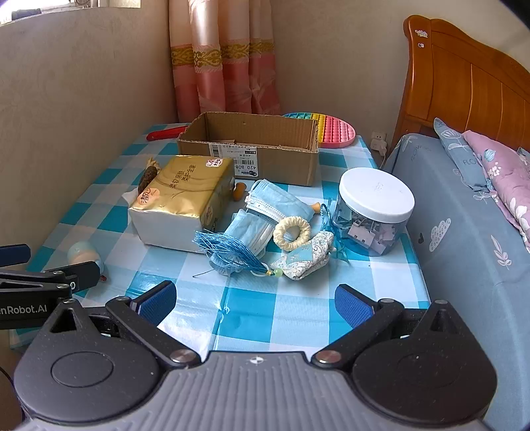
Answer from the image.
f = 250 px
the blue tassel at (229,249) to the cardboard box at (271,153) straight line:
18 centimetres
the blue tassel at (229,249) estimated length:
9 centimetres
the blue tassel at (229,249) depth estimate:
25 centimetres
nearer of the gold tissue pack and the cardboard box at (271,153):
the gold tissue pack
